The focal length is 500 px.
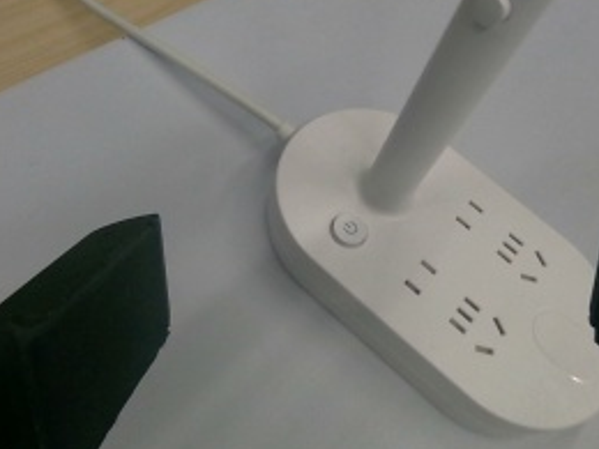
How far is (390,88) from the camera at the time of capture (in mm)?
302

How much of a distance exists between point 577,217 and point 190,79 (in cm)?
23.6

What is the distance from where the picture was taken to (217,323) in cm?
21.9

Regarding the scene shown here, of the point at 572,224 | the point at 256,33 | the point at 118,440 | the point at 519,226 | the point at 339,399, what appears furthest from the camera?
the point at 256,33

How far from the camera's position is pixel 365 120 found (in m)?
0.25

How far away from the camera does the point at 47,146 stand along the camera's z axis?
0.24 metres

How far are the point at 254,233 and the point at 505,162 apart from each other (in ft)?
0.52

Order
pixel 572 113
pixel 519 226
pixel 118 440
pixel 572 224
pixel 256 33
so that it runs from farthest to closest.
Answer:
pixel 572 113 > pixel 256 33 > pixel 572 224 > pixel 519 226 > pixel 118 440

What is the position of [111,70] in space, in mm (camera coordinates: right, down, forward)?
(-100, -83, 271)

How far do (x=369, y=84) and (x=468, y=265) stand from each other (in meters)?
0.14

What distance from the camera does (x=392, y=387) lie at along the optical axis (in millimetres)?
219

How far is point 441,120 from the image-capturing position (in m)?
0.17

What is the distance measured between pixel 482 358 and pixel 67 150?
0.21m

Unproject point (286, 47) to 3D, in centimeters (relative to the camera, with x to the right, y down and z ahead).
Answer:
(-0.7, -10.8, 30.2)

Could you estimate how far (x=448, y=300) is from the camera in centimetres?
20.9

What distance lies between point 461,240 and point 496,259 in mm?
18

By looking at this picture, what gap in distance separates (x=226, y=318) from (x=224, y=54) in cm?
15.7

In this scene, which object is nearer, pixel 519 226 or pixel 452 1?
pixel 519 226

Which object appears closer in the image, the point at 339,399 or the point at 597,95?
the point at 339,399

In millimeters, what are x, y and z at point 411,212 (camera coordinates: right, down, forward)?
(51, -5, 226)

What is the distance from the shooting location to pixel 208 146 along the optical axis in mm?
259

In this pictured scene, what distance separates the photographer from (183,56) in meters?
0.27

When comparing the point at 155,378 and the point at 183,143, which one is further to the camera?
the point at 183,143
